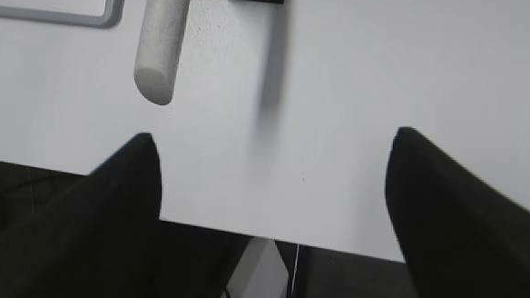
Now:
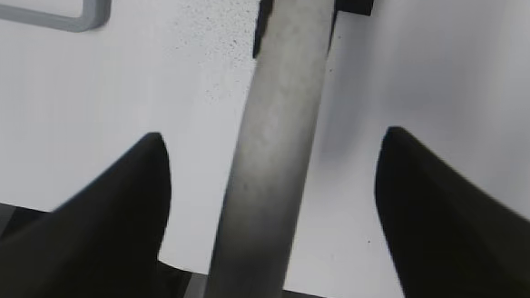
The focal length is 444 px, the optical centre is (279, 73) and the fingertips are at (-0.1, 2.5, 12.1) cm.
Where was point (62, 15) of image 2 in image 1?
[90, 15]
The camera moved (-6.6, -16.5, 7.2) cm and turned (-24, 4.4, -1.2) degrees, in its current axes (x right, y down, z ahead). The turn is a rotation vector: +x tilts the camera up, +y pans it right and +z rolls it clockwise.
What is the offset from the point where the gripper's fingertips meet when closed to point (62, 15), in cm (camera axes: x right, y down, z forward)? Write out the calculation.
Same point in image 1: (90, 15)
Lens distortion: small
With the camera's turn undone = (90, 15) rotated by (24, -4.4, 1.2) degrees = (15, -212)
Disparity in y = -212 - 15 = -227 px
Pixels from centre = -212 - 73 = -285 px
Depth = (focal length * move down - pixels from centre * move ahead) / disparity = (444 * (-16.5) - (-285) * 7.2) / (-227) = (-7326 - (-2052)) / (-227) = -5274 / (-227) = 23.2 cm
Right of the camera = (x - centre x) * depth / focal length = (62 - 279) * 23.2 / 444 = -11.3 cm
Down from the camera = (y - centre y) * depth / focal length = (15 - 73) * 23.2 / 444 = -3.0 cm
From the fingertips = (right, down, depth) - fingertips = (-11.3, -3.0, 23.2) - (-0.1, 2.5, 12.1) = (-11.2, -5.5, 11.1) cm
Would closing now pinch that exact spot? no
